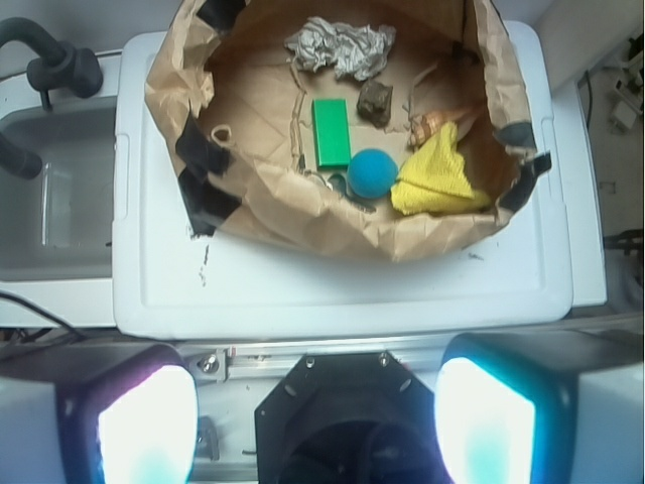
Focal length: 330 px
<question>Point to a green block, then give the depth in inches.</question>
<answer>(330, 133), 11.4 inches</answer>
<question>delta depth pixel (594, 195) vs pixel (439, 175) in inches?</question>
<answer>1.7</answer>
